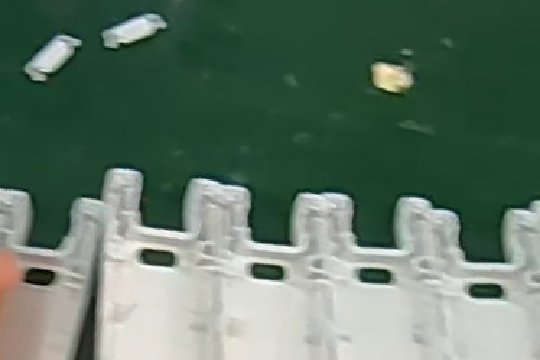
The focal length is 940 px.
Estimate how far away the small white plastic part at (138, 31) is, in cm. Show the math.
Edges: (102, 43), (165, 19)
True size ≈ 2.7 cm
Apparent size = √((165 - 102)² + (43 - 19)²) = 67 px
Distance from the camera = focal length × true size / apparent size = 940 × 2.7 / 67 = 37.9 cm
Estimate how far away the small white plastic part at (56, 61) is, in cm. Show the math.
Edges: (30, 80), (73, 37)
True size ≈ 2.5 cm
Apparent size = √((73 - 30)² + (80 - 37)²) = 61 px
Distance from the camera = focal length × true size / apparent size = 940 × 2.5 / 61 = 38.5 cm
